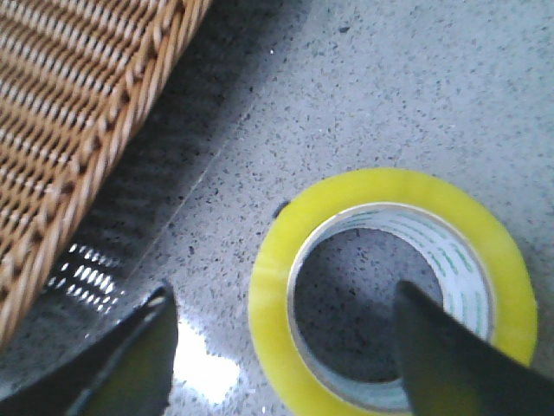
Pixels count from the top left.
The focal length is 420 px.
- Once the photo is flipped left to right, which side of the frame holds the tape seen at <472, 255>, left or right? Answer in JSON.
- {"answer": "left"}
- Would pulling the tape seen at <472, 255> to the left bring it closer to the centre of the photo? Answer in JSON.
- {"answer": "yes"}
